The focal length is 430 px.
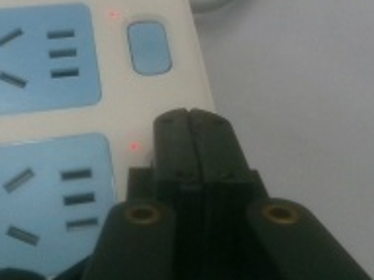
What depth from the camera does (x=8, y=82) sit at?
0.368ft

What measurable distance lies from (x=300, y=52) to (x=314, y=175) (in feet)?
0.162

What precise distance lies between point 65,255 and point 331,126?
0.351ft

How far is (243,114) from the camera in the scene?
6.15 inches

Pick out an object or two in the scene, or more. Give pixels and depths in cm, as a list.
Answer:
- white power strip (30,118): 11.0 cm

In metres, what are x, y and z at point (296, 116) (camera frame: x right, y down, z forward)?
(0.040, -0.009, 0.160)

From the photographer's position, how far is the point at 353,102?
0.167 m

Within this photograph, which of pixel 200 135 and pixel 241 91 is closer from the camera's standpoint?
pixel 200 135

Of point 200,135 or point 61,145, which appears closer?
point 200,135

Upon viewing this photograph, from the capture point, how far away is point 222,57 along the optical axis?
0.532ft

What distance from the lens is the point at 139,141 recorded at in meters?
0.114

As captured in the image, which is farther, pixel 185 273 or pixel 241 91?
pixel 241 91

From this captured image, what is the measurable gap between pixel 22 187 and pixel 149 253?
0.185 ft

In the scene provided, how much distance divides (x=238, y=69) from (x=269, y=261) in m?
0.109

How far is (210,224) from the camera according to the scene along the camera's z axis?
0.252 ft

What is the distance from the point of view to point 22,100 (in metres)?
0.112

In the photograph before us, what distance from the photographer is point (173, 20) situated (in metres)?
0.129

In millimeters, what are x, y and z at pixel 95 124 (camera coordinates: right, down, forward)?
(-25, -4, 113)
